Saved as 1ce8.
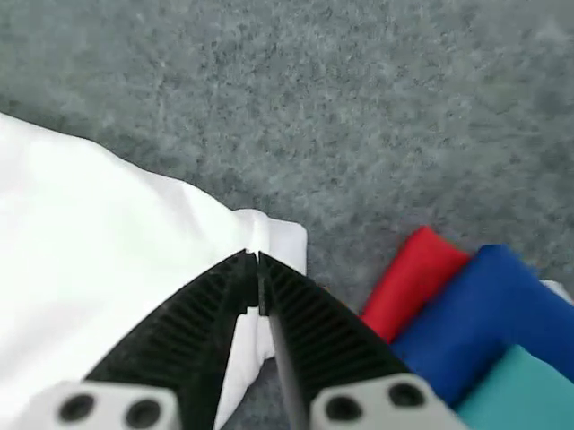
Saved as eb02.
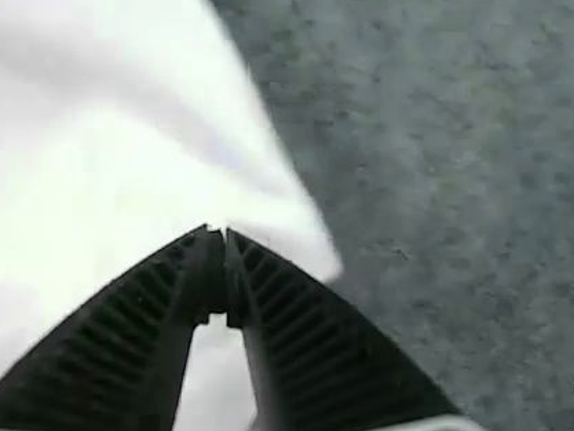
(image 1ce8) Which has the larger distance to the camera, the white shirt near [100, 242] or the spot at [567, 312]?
The white shirt near [100, 242]
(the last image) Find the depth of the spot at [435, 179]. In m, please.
About 0.191 m
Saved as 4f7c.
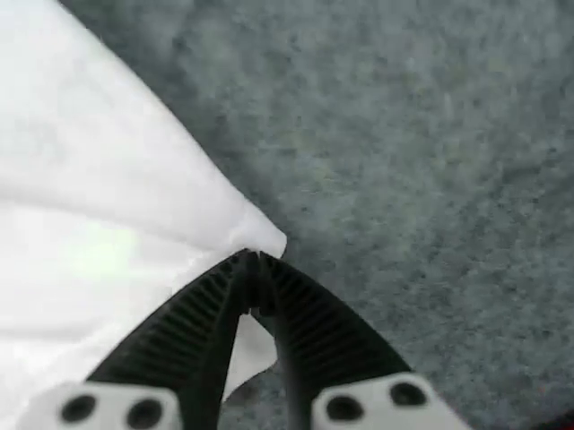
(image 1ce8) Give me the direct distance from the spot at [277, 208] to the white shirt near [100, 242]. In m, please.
About 0.074 m
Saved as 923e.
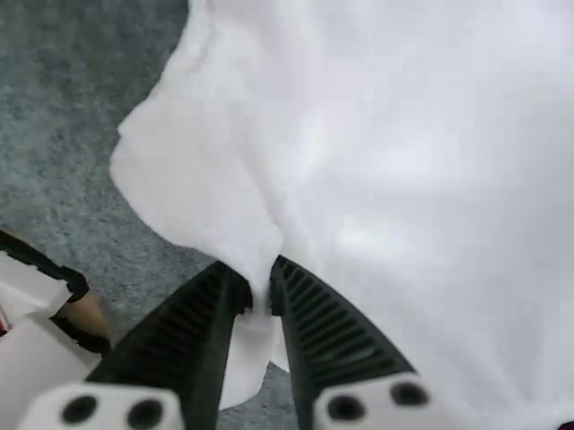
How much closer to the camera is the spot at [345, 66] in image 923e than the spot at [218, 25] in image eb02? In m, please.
0.048 m
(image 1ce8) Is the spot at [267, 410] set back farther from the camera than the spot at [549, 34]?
Yes
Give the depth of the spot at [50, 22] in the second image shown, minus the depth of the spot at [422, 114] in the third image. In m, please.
0.037 m
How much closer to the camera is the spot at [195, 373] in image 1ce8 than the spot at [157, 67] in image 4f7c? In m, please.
0.033 m
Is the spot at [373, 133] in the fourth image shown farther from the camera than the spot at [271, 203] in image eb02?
No
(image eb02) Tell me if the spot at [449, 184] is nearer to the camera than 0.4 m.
Yes
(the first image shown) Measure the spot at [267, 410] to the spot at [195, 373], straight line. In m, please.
About 0.132 m
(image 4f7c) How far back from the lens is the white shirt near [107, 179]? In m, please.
About 0.120 m
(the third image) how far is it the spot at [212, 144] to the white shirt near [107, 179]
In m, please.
About 0.032 m
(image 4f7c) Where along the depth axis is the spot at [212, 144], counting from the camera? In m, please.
About 0.123 m
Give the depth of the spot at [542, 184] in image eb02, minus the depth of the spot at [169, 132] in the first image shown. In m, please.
0.032 m
